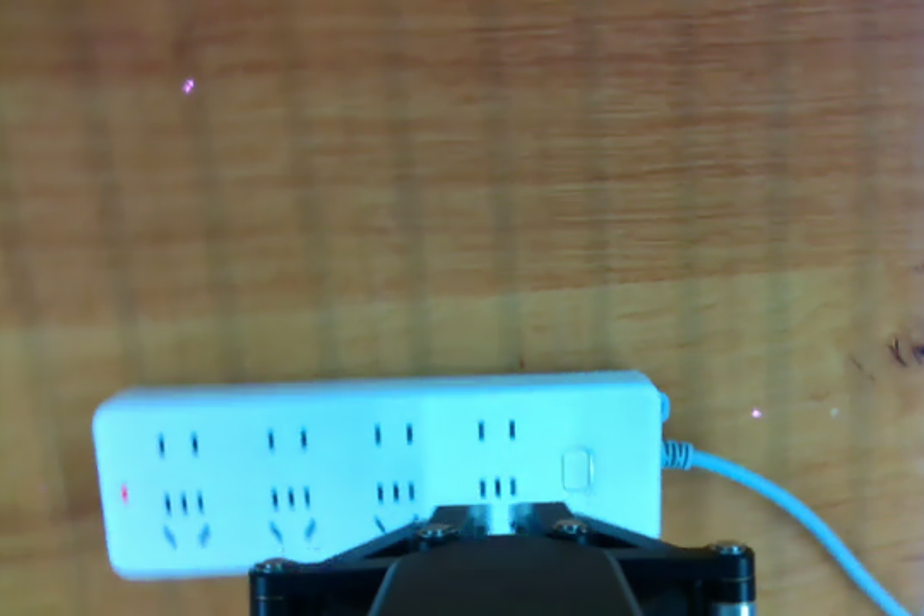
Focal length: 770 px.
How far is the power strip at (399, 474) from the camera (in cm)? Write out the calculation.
Real size ≈ 22.3 cm
Opposite edges: (100, 486), (659, 464)
Size in the image = √((659 − 100)² + (486 − 464)²) = 559 px
Distance from the camera = focal length × real size / size in the image = 770 × 22.3 / 559 = 30.7 cm
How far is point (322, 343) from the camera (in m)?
0.329
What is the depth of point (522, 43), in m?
0.313
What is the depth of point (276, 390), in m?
0.311
